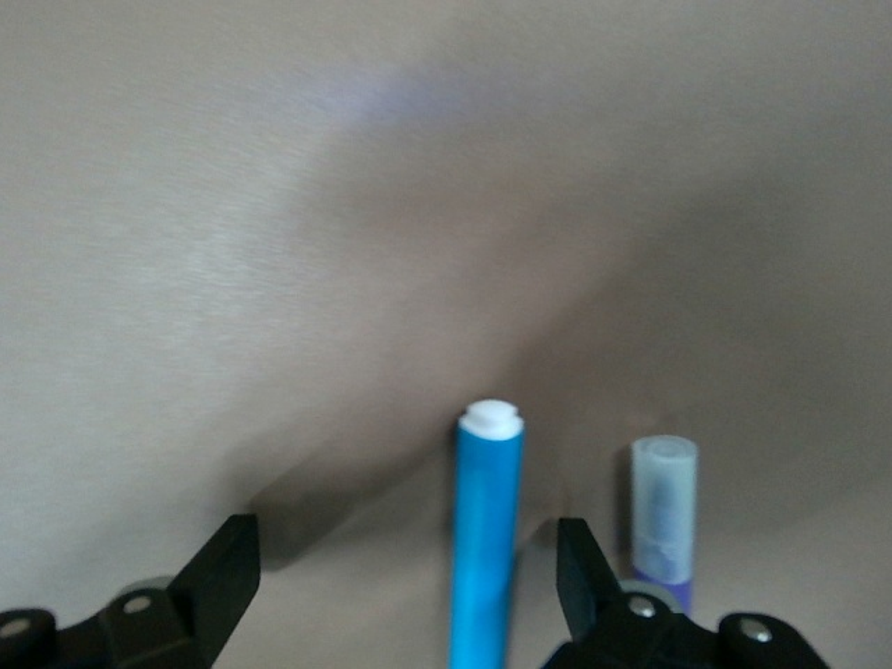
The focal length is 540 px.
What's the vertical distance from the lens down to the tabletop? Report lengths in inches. The camera is at 5.3 inches.
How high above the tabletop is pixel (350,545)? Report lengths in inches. Its height is 0.0 inches.
